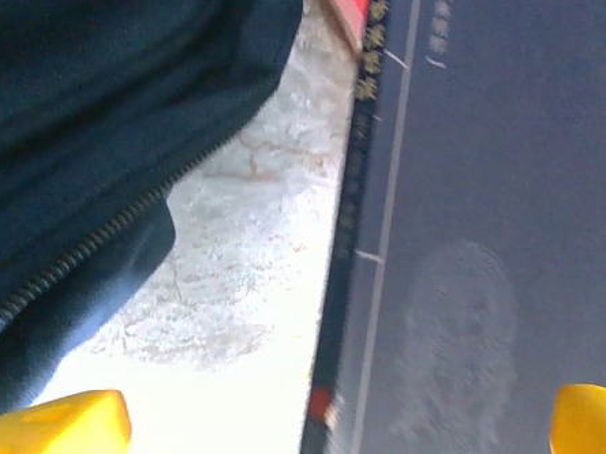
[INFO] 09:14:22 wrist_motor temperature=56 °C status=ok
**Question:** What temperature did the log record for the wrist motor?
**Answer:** 56 °C

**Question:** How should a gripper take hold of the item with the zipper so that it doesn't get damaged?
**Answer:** Grip a fold of the fabric gently, keeping the fingers clear of the zipper teeth so they don't snag.

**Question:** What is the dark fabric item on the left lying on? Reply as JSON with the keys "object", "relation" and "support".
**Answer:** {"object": "dark fabric item", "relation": "on", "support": "pale mottled surface"}

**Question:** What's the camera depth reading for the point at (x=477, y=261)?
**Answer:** Approximately 135 millimetres.

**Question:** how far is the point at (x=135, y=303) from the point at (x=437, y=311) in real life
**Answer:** Estimated: 128 millimetres.

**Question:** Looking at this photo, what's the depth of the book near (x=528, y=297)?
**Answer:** The book near (x=528, y=297) sits about 139 millimetres away.

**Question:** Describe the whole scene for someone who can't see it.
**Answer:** A dark blue book with lettering on its spine and cover lies on the right, and a dark fabric item with a zipper is on the left. Between them is a pale, mottled surface that is brightly lit toward the bottom. Yellow gripper tips show in the two lower corners, and a bit of something red peeks in at the top.

